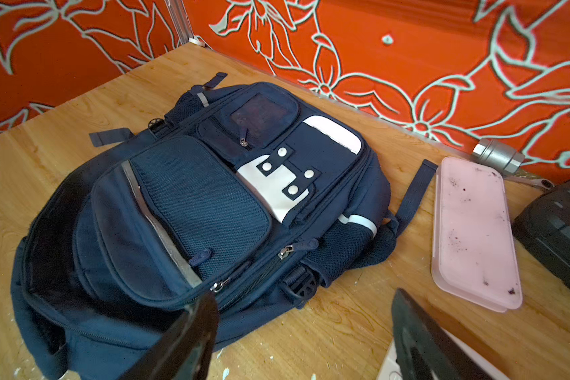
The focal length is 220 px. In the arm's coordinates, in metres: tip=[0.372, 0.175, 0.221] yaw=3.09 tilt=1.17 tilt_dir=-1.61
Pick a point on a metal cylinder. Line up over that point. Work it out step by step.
Metal cylinder: at (497, 156)
Where the gripper would land: (304, 348)
Error right in the image ≈ 0.316 m
Error up in the image ≈ 0.230 m
Image right, in the arm's axes = (cos(yaw), sin(yaw)) = (cos(3.09), sin(3.09)) = (-0.999, 0.052)
Image up, in the arm's axes = (-sin(yaw), cos(yaw)) = (-0.052, -0.999)
Move = error right × image right + error up × image up = 0.316 × (-0.999, 0.052) + 0.230 × (-0.052, -0.999) = (-0.328, -0.213) m
Goal = tip + move = (0.372, 0.175) + (-0.328, -0.213) = (0.044, -0.038) m
Distance to move = √((-0.328)² + (-0.213)²) = 0.391 m
Already lined up (within 0.02 m)? 0.391 ≥ 0.02, so no
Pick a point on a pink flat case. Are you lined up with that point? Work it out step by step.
Pink flat case: at (472, 229)
Where the gripper would land: (304, 348)
Error right in the image ≈ 0.225 m
Error up in the image ≈ 0.115 m
Image right, in the arm's axes = (cos(yaw), sin(yaw)) = (cos(3.09), sin(3.09)) = (-0.999, 0.052)
Image up, in the arm's axes = (-sin(yaw), cos(yaw)) = (-0.052, -0.999)
Move = error right × image right + error up × image up = 0.225 × (-0.999, 0.052) + 0.115 × (-0.052, -0.999) = (-0.231, -0.103) m
Goal = tip + move = (0.372, 0.175) + (-0.231, -0.103) = (0.141, 0.072) m
Distance to move = √((-0.231)² + (-0.103)²) = 0.253 m
Lined up (within 0.02 m)? 0.253 ≥ 0.02, so no
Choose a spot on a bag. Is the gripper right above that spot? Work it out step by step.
Bag: at (184, 215)
Where the gripper would land: (304, 348)
Error right in the image ≈ -0.147 m
Error up in the image ≈ 0.122 m
Image right, in the arm's axes = (cos(yaw), sin(yaw)) = (cos(3.09), sin(3.09)) = (-0.999, 0.052)
Image up, in the arm's axes = (-sin(yaw), cos(yaw)) = (-0.052, -0.999)
Move = error right × image right + error up × image up = -0.147 × (-0.999, 0.052) + 0.122 × (-0.052, -0.999) = (0.141, -0.130) m
Goal = tip + move = (0.372, 0.175) + (0.141, -0.130) = (0.513, 0.045) m
Distance to move = √(0.141² + (-0.130)²) = 0.192 m
Lined up (within 0.02 m)? 0.192 ≥ 0.02, so no
